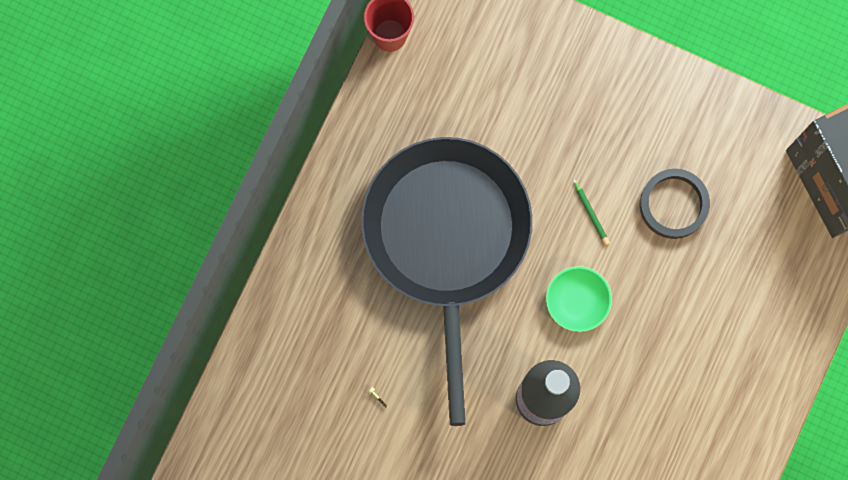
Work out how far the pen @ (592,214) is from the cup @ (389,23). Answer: 40 centimeters
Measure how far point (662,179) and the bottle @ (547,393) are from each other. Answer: 44 centimeters
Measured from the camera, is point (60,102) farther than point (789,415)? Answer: yes
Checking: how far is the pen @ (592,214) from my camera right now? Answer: 295 centimeters
